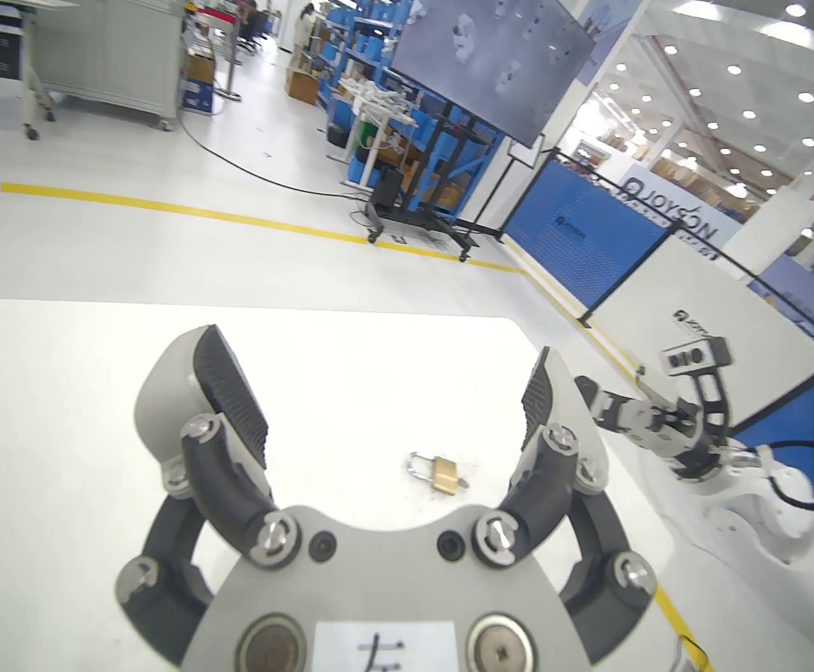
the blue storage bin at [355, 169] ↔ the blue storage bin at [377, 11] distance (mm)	2472
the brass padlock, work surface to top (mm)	15
